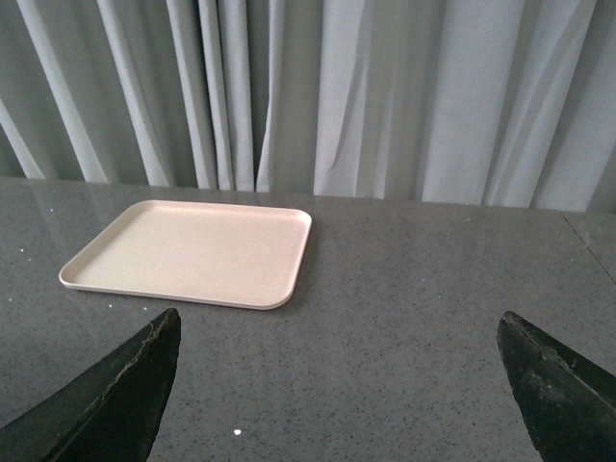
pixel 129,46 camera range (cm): 60.1
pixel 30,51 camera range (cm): 66.7
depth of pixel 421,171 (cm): 66.4
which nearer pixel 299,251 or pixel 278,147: pixel 299,251
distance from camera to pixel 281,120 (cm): 64.0
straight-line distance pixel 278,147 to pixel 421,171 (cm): 25.1
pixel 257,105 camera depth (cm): 63.3
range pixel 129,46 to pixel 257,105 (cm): 21.8
